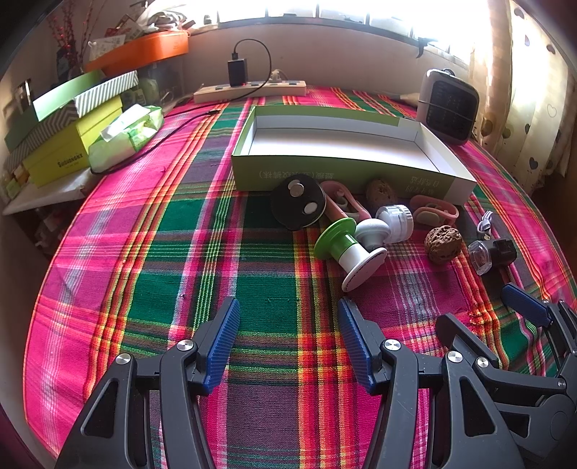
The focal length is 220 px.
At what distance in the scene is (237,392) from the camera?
0.311ft

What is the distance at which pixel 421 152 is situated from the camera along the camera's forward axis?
253 millimetres

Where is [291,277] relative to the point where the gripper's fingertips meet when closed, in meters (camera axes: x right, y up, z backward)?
(0.003, 0.015, -0.008)

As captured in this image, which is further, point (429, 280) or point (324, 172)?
point (324, 172)

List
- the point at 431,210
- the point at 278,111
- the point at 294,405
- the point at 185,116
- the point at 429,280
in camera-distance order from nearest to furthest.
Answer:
the point at 294,405 < the point at 429,280 < the point at 431,210 < the point at 278,111 < the point at 185,116

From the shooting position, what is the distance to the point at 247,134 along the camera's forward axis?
20.8 centimetres

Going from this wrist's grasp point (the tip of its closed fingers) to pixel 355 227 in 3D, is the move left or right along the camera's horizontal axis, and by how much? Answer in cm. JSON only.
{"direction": "right", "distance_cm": 4.1}

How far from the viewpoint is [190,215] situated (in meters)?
0.172

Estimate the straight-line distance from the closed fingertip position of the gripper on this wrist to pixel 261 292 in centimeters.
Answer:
1.7

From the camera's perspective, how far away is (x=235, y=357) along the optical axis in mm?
107

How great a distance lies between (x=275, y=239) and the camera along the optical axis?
157 millimetres

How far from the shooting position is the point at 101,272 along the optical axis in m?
0.134

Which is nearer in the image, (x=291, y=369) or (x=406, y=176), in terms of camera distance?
(x=291, y=369)

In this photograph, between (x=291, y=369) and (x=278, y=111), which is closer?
(x=291, y=369)

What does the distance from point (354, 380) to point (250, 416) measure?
5.7cm

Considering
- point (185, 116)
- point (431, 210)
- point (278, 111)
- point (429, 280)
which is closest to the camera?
point (429, 280)

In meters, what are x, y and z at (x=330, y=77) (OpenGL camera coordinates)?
(0.117, 0.467, -0.483)

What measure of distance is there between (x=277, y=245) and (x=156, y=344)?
0.342 ft

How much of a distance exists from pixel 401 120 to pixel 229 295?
30.7 centimetres

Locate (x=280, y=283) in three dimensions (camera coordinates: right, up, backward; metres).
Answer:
(-0.005, -0.024, -0.135)

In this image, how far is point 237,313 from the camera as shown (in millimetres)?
116

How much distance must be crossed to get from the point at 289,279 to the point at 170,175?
0.176 meters

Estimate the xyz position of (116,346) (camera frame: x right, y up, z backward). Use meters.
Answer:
(-0.112, -0.065, -0.101)

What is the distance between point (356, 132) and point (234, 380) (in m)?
0.311

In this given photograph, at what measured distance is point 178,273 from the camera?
138 mm

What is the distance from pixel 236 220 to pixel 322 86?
1.760 feet

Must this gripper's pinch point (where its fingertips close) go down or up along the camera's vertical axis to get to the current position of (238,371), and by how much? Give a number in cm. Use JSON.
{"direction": "down", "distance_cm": 3.1}
